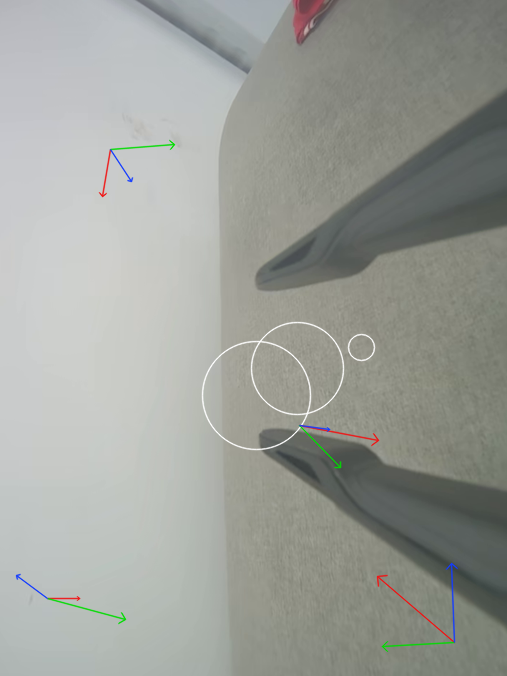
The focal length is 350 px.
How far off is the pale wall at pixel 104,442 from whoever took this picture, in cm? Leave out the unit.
45.4
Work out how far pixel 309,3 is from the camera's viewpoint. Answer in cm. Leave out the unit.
35.6
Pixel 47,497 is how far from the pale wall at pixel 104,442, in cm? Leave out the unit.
8.8
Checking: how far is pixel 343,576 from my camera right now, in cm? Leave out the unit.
20.7
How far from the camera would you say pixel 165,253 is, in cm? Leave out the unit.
63.4
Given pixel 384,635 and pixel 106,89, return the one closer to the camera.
pixel 384,635
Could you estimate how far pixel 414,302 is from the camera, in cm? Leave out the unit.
20.5
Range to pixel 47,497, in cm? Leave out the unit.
39.7
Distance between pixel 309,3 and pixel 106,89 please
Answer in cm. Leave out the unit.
53.7
